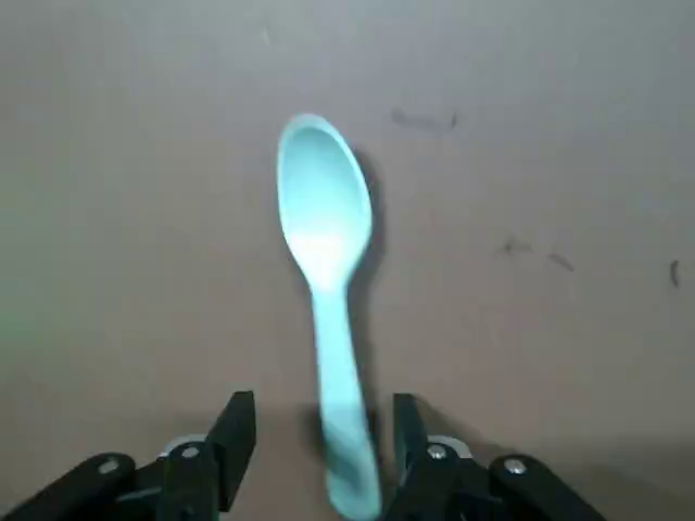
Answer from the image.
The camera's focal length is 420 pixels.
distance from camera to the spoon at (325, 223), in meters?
About 0.139 meters
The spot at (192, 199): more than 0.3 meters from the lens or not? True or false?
False
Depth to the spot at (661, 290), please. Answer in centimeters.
About 11.3 centimeters
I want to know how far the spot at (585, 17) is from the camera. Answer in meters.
About 0.106 meters
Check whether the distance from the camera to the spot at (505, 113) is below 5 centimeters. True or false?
False
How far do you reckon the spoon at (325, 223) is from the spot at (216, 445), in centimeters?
About 7.3 centimeters
